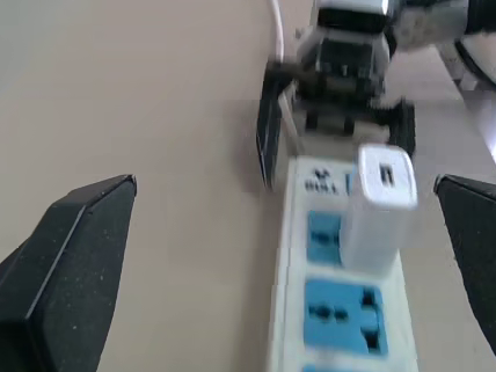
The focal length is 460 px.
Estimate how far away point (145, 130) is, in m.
0.34
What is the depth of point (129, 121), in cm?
34.6
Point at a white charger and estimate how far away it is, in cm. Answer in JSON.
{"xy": [384, 198], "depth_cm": 18.5}
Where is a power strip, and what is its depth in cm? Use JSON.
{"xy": [342, 369], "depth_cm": 17.4}
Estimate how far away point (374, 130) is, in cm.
34.7
